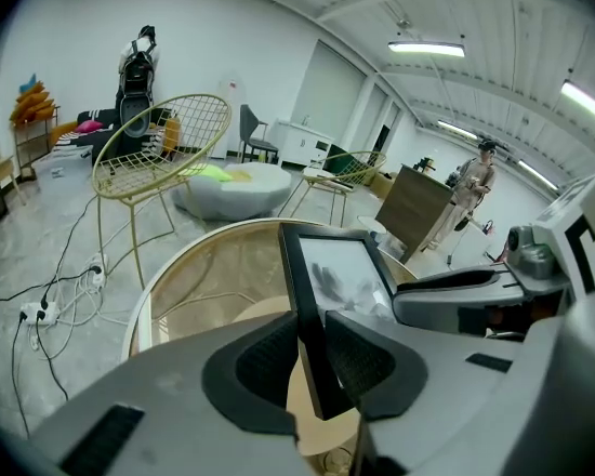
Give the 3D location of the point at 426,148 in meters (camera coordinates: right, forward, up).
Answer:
(4.124, 3.976, 2.882)

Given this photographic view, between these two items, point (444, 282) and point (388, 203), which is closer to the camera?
point (444, 282)

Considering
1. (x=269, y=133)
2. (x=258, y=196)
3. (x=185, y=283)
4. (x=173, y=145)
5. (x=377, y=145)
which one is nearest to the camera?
(x=185, y=283)

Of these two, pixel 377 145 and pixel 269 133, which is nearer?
pixel 269 133

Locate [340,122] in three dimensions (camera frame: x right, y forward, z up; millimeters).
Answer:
(917, 3094, 2555)

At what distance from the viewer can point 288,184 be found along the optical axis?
3.606ft

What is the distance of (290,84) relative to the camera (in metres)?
2.091

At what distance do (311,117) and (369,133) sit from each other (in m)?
1.907

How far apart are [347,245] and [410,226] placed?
127.8 cm

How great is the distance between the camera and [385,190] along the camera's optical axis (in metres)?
3.308

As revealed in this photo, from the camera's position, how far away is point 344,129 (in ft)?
10.706

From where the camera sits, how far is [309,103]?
252.7 centimetres

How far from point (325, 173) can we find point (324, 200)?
0.891 metres

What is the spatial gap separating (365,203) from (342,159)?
1135 millimetres

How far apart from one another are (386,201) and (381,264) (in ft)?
4.426

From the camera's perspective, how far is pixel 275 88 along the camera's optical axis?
2.041 m

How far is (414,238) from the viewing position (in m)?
1.096

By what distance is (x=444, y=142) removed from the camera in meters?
3.515

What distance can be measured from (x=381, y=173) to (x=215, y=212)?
3880mm

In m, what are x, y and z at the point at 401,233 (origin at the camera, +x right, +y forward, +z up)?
(0.840, 1.177, 0.037)

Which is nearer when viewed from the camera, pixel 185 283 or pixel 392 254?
pixel 185 283

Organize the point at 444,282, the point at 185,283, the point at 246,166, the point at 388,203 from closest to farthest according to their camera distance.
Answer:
1. the point at 444,282
2. the point at 185,283
3. the point at 388,203
4. the point at 246,166

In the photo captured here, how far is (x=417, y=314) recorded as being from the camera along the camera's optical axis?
0.106 metres
